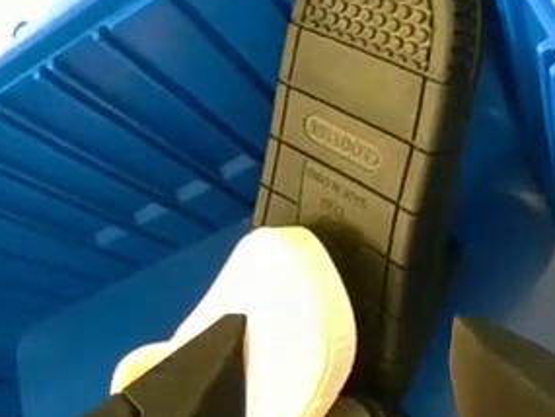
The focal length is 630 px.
- Tell me the distance from the camera to the spot at pixel 269,404.
- 26.5 centimetres
- Tell me the distance from the camera to the spot at pixel 222,180.
- 37.1 centimetres
- Tell me the distance from the camera to the spot at pixel 423,117.
- 21.5 centimetres
- Tell me the distance from the camera to the spot at pixel 174,373.
- 7.9 centimetres
- Tell me the distance from the camera to the spot at pixel 123,139.
- 31.5 centimetres
